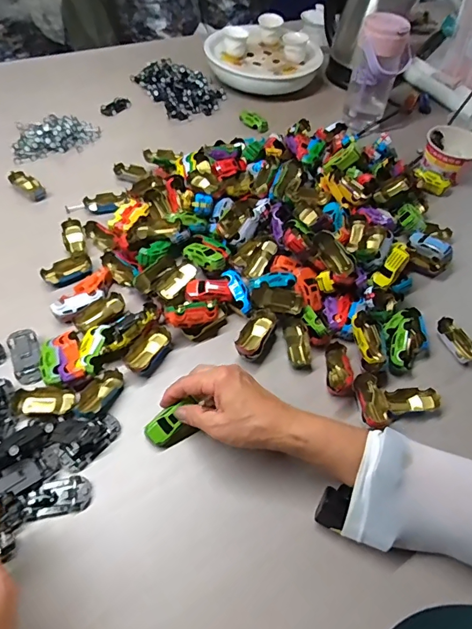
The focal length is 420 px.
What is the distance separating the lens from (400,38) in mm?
702

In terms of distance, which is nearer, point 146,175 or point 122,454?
point 122,454

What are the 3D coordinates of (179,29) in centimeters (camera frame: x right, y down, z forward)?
(-26.9, -136.7, 205.5)

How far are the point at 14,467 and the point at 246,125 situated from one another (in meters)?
0.694

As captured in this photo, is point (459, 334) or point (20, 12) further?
point (20, 12)

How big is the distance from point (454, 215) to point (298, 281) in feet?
1.153

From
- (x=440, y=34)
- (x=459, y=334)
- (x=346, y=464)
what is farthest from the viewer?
(x=440, y=34)

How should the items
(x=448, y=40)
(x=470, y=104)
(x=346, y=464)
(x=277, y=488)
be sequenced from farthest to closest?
(x=448, y=40) > (x=470, y=104) > (x=277, y=488) > (x=346, y=464)

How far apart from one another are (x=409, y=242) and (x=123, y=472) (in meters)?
0.488

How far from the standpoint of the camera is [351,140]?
0.649 m

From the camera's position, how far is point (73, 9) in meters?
1.729

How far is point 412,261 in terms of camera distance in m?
0.593

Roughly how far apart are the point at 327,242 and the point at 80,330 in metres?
0.327

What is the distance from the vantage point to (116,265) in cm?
58.4

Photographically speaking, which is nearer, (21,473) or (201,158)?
(21,473)

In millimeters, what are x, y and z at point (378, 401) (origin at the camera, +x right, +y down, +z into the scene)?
(162, 99, 468)

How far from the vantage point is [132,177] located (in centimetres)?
71.0

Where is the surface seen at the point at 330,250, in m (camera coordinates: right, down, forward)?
(0.122, -0.082, 0.537)

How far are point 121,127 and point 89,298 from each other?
1.413 ft

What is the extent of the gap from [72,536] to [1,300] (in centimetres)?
31.5

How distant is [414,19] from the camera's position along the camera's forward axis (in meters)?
1.052

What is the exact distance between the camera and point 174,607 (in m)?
0.357

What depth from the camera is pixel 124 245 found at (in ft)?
1.828
